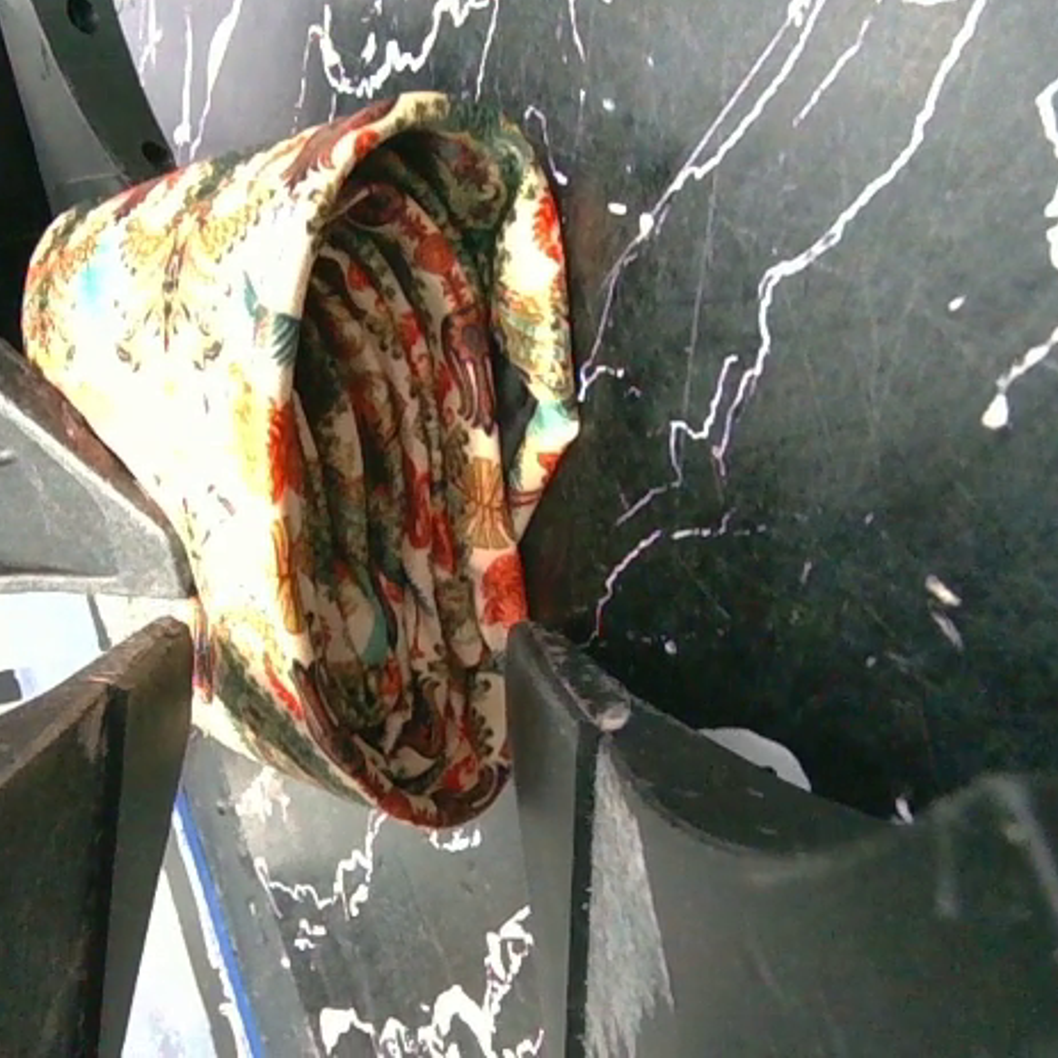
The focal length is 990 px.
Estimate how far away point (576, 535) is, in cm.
14.1
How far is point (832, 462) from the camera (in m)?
0.10
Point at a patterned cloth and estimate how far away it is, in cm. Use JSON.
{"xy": [275, 305], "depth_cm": 11.4}
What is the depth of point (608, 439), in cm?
13.1
